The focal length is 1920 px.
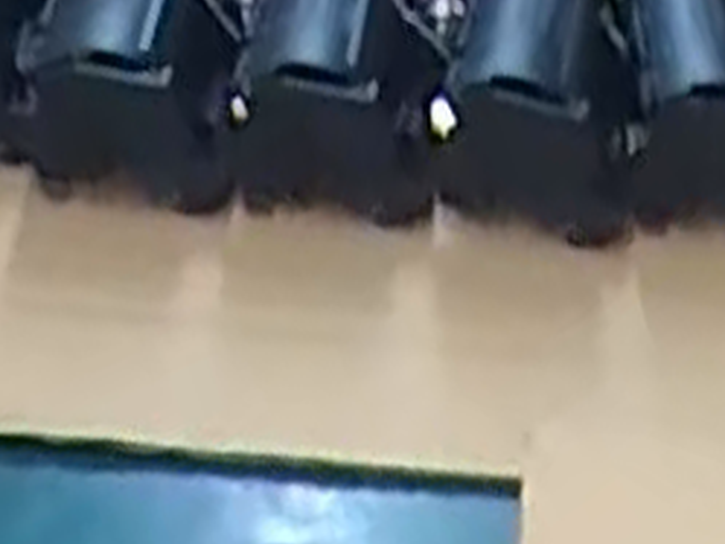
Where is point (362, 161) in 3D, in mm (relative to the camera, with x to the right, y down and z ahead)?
(0, -25, 429)

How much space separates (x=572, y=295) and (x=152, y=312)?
9.4 cm

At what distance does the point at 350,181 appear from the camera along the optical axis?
16.98 inches

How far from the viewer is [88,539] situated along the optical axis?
1.276 feet

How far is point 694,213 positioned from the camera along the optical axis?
0.447m

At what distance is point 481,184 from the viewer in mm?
438

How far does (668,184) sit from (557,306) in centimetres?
4.0

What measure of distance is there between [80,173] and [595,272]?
0.119 metres

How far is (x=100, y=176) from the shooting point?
0.435 meters

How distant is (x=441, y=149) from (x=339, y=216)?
2.8 centimetres

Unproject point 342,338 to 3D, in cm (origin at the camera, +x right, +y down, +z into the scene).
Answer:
(-0.5, 1.5, 43.1)

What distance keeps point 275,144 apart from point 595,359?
86 mm

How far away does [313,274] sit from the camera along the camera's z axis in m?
0.436

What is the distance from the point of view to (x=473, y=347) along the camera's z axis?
426mm

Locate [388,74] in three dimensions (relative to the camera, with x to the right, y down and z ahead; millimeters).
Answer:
(6, -44, 429)

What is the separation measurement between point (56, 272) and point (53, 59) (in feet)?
0.151

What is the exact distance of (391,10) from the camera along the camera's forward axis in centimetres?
44.3

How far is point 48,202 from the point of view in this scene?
0.437 m
